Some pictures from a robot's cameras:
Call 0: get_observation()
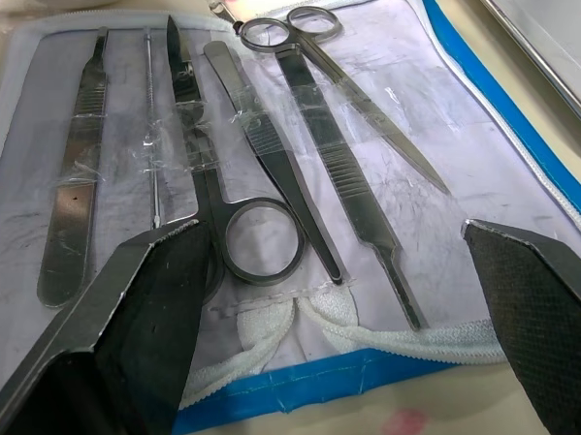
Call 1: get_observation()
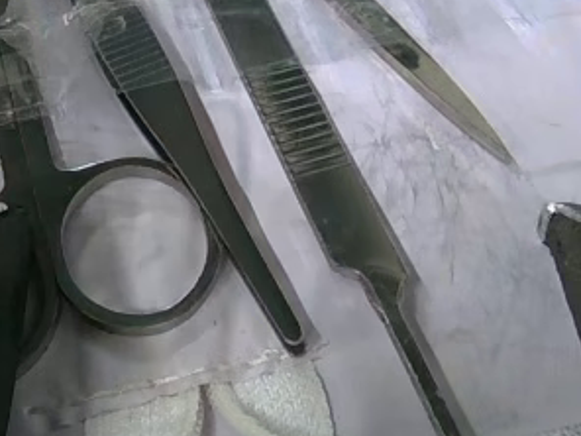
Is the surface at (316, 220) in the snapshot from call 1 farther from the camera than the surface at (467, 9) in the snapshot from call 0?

no

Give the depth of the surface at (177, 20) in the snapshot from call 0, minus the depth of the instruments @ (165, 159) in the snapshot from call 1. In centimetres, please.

5.4 centimetres

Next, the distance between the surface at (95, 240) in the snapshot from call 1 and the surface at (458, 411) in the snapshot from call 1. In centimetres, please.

about 5.4 centimetres

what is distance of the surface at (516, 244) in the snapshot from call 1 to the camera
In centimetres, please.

about 11.4 centimetres

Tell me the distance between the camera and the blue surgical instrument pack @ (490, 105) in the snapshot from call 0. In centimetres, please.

about 13.9 centimetres

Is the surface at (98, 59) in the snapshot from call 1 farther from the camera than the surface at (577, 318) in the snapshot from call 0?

yes

